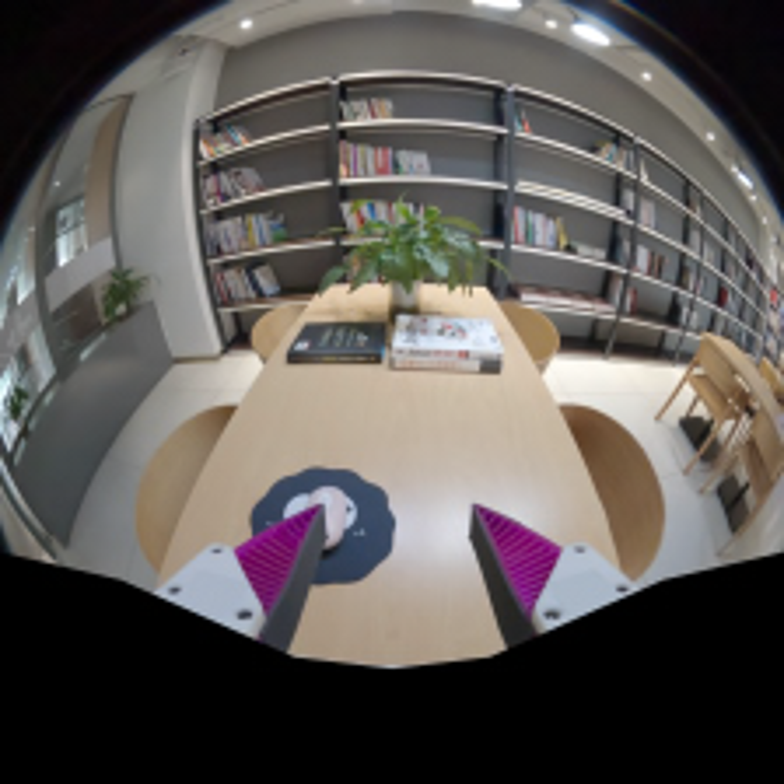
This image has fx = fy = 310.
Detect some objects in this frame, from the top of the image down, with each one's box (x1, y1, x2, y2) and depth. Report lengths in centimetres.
1. white book: [410, 150, 430, 175], 160.9 cm
2. green potted plant: [318, 196, 508, 315], 73.0 cm
3. white book: [252, 266, 280, 298], 211.8 cm
4. wooden table: [161, 284, 620, 665], 52.6 cm
5. wooden chair: [500, 301, 560, 371], 104.1 cm
6. wooden chair: [252, 304, 308, 360], 103.6 cm
7. white book: [392, 315, 504, 360], 75.7 cm
8. black book: [287, 322, 385, 364], 78.5 cm
9. white book: [388, 354, 504, 374], 70.5 cm
10. wooden chair: [560, 406, 665, 581], 53.2 cm
11. wooden chair: [136, 406, 234, 570], 54.5 cm
12. dark round mat: [252, 469, 396, 584], 37.9 cm
13. white computer mouse: [308, 486, 346, 550], 41.1 cm

